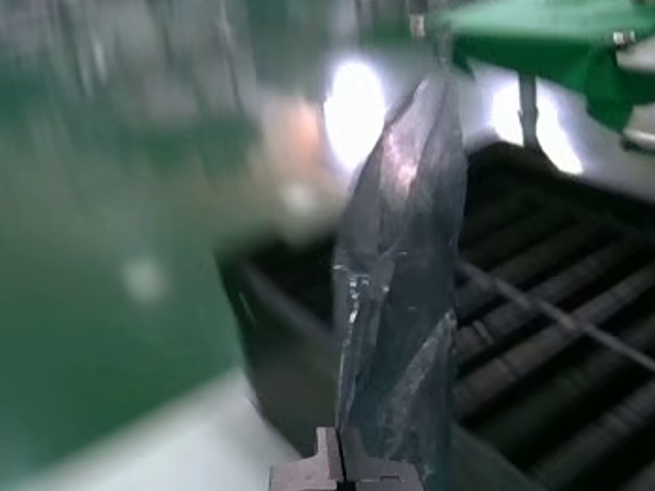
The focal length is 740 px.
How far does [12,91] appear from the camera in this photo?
4485mm

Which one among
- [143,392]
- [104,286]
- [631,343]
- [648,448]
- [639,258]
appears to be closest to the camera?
[648,448]

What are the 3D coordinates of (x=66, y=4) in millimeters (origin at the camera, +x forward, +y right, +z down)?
(6018, -2198, -2029)

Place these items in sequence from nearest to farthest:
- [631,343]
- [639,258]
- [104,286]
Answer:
[631,343], [639,258], [104,286]

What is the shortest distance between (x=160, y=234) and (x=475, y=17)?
4.452ft

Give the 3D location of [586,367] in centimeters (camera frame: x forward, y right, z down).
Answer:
(49.4, 16.9, 7.9)

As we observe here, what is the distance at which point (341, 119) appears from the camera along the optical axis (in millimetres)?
3441

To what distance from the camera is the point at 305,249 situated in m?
0.618

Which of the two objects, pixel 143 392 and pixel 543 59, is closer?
pixel 543 59

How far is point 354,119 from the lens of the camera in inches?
134.72

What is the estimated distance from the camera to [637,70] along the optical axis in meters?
1.568

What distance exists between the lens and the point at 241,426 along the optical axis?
65.4cm

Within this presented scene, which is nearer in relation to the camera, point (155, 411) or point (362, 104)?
point (155, 411)

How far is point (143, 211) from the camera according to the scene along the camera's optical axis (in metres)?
2.805

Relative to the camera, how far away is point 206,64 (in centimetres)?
451.1

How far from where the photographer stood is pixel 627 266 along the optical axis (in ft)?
1.939

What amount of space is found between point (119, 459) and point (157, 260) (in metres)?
1.889

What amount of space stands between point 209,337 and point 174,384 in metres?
0.202

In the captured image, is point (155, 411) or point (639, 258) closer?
point (639, 258)

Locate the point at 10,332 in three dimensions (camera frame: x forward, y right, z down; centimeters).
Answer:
(219.5, -94.2, 25.5)

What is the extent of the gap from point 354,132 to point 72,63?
8.533ft

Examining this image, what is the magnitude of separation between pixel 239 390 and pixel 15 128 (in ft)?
11.831

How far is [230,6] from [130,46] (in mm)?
1063
